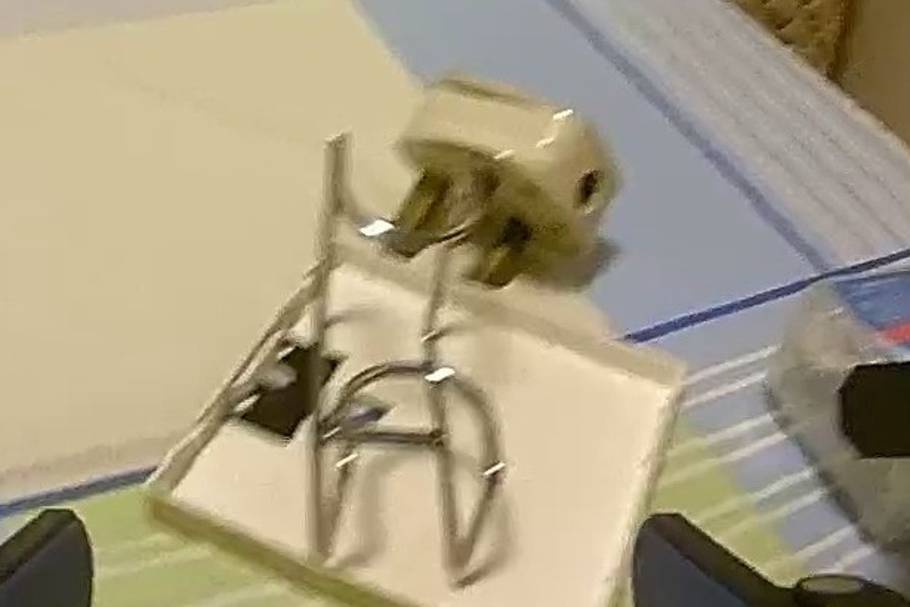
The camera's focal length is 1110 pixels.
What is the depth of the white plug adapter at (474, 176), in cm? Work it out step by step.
Real size ≈ 5.0 cm
Edge pixels: (401, 150), (600, 221)
Apparent size = √((600 - 401)² + (221 - 150)²) = 211 px
Distance = focal length · real size / apparent size = 1110 · 5.0 / 211 = 26.3 cm
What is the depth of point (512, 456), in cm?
22.6
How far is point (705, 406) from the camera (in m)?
0.244
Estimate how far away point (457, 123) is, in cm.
25.3
